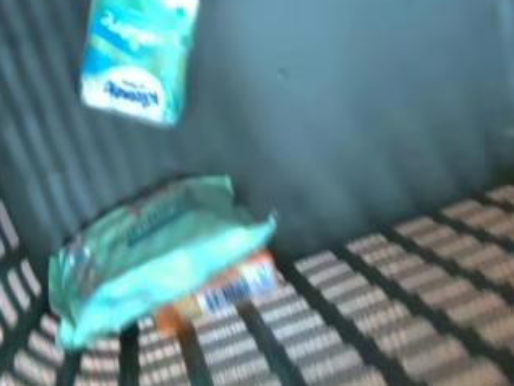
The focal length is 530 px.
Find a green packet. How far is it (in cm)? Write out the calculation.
Position in the image: (153, 250)
Opposite edges: (52, 305), (236, 206)
Span in the image = sqrt((236 - 52)**2 + (305 - 206)**2) = 209 px
Real span ~ 11.5 cm
Distance from the camera = focal length * real span / span in the image = 530 * 11.5 / 209 = 29.2 cm
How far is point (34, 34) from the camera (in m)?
0.293
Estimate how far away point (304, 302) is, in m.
0.292
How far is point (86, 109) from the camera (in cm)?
30.9
